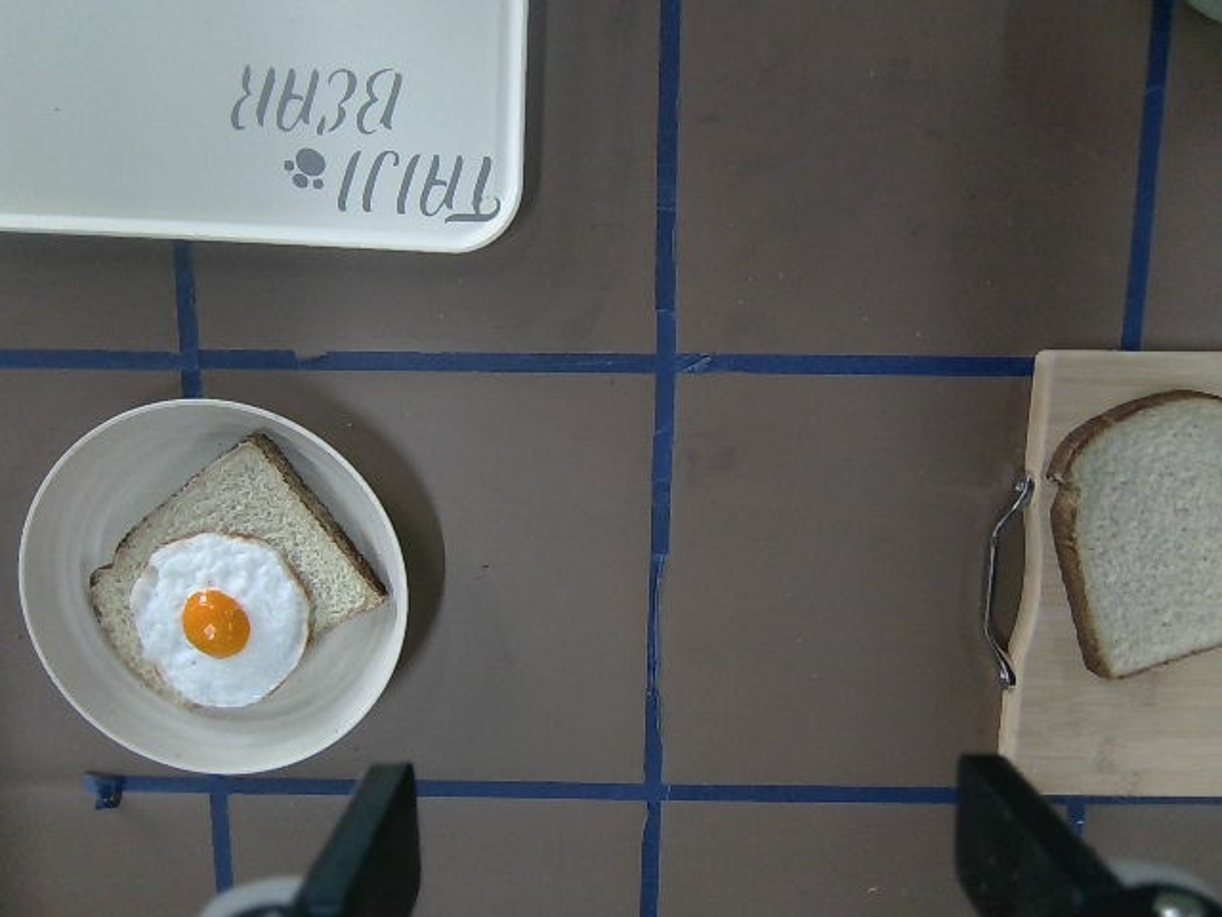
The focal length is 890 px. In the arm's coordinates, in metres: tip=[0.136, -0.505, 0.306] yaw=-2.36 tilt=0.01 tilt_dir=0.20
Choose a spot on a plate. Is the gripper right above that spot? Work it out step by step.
Plate: pixel (79, 497)
Spot straight below the gripper: (643, 506)
Offset right in the image ≈ -0.287 m
Offset up in the image ≈ 0.014 m
Image right, in the arm's axes = (cos(yaw), sin(yaw)) = (cos(-2.36), sin(-2.36)) = (-0.710, -0.704)
Image up, in the arm's axes = (-sin(yaw), cos(yaw)) = (0.704, -0.710)
Move = offset right * image right + offset up * image up = -0.287 * (-0.710, -0.704) + 0.014 * (0.704, -0.710) = (0.214, 0.192) m
Goal = tip + move = (0.136, -0.505) + (0.214, 0.192) = (0.350, -0.313) m
Length of the move = sqrt(0.214^2 + 0.192^2) = 0.288 m
Lined up (within 0.02 m)? 0.288 >= 0.02, so no
